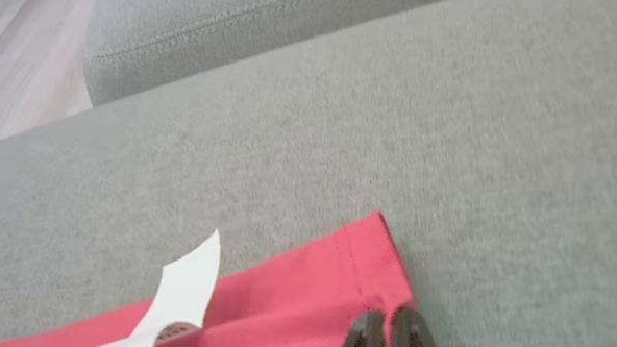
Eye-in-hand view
[request] Distance of the spot at (341, 182) from the lens? In m, please. Leave out the unit.
[reply] 0.20
[request] Kindly provide the distance between the spot at (426, 64) and the spot at (455, 200). In m, please. Leave out the unit.
[reply] 0.09
[request] For this image, determine the depth of the spot at (426, 57). In m, please. Leave out the unit.
[reply] 0.24
[request] What's the distance from my viewpoint to the spot at (426, 64)? In m, please. Leave out the unit.
[reply] 0.24
[request] From this vantage point, how far off is the spot at (539, 20)? In m, please. Leave out the unit.
[reply] 0.23
[request] Can you tell how far the spot at (455, 200) is from the camera? In m, please. Leave out the unit.
[reply] 0.17
